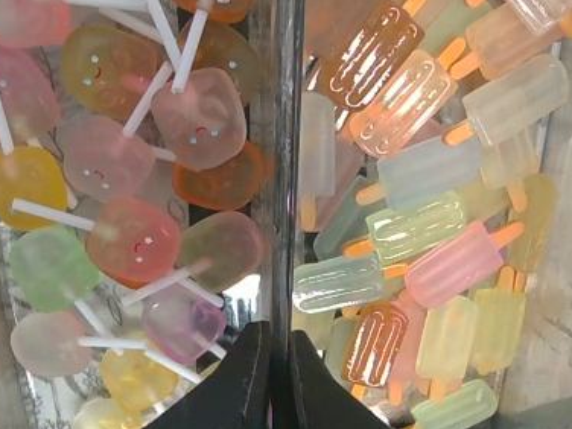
- How far back from the lens is the point at (172, 101)?
[a] 9.6 cm
[b] 15.6 cm
- b
- At what distance from the camera does the point at (405, 295) appear?
[a] 11.1 cm
[b] 18.0 cm
- b
- Estimate the real-world distance between the point at (187, 52) and the point at (417, 362).
[a] 6.5 cm
[b] 11.9 cm
- b
- please estimate depth for the point at (417, 362)
[a] 19.3 cm
[b] 10.9 cm
- a
- Tell me the distance from the camera to the point at (187, 52).
[a] 15.2 cm
[b] 33.3 cm
- a
- How far from the camera would you say the point at (402, 416) is?
[a] 20.2 cm
[b] 9.2 cm
- a
- Need depth of the point at (355, 346) from the camera.
[a] 34.5 cm
[b] 126.1 cm
[c] 18.1 cm
[d] 66.0 cm
- c
- what depth is the point at (408, 305) at
[a] 5.8 cm
[b] 3.3 cm
[c] 10.3 cm
[d] 18.1 cm
- d
